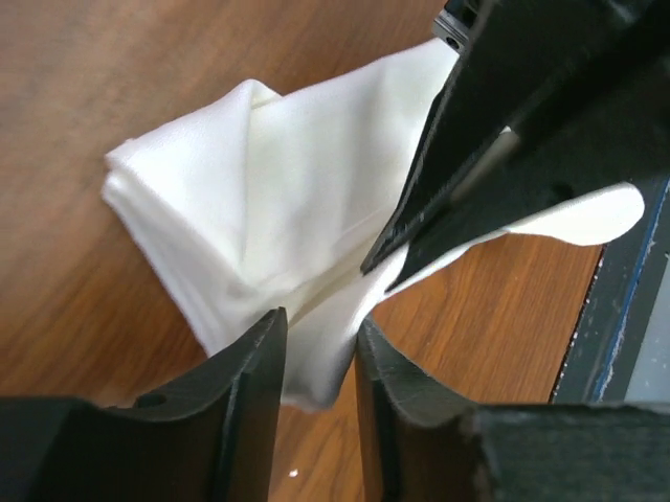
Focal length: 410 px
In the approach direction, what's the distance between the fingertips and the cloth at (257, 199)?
5.3 cm

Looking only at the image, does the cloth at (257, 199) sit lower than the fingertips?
no

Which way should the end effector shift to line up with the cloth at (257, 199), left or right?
left

